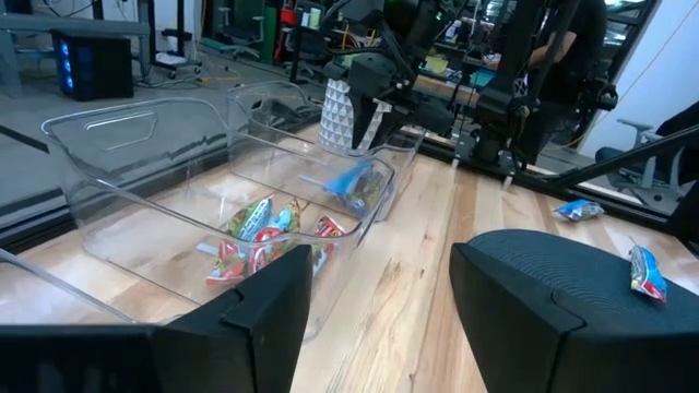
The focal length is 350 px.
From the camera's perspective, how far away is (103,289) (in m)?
0.273

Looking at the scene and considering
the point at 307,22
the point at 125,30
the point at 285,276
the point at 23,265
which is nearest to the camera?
the point at 285,276

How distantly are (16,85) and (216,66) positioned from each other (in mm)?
2172

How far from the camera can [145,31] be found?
3.229 m

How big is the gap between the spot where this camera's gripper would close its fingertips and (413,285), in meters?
0.266

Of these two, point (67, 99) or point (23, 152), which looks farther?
point (67, 99)

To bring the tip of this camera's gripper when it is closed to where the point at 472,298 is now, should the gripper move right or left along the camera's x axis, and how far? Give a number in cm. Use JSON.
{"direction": "right", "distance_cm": 2.1}

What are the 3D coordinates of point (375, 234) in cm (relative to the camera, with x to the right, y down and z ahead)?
(2.8, 4.2, 43.3)

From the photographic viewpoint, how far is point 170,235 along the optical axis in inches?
11.79

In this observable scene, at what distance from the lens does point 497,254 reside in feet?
1.455

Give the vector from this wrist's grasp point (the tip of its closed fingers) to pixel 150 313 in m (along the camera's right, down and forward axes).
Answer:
(-0.162, 0.067, 0.154)

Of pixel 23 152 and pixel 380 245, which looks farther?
pixel 23 152

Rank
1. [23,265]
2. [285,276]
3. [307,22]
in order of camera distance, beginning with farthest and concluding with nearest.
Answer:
[307,22], [23,265], [285,276]

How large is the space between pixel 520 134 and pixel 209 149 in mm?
543

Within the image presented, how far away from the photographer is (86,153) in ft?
0.983

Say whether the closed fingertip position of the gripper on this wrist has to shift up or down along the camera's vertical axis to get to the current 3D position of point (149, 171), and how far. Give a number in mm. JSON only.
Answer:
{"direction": "up", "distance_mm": 49}

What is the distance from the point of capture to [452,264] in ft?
0.340

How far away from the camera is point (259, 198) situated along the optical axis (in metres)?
0.446

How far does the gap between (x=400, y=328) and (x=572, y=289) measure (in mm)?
239

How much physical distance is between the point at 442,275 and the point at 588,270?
0.223 meters

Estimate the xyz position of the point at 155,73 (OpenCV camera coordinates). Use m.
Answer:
(-2.035, -1.309, 3.630)

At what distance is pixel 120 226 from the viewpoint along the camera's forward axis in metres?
0.298

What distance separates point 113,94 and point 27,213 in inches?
131.95

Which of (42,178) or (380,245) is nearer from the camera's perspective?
(380,245)

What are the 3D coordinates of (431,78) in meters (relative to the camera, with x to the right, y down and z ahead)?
(0.446, -0.683, 1.975)

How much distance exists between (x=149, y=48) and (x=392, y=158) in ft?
12.227

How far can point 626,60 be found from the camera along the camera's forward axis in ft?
10.758
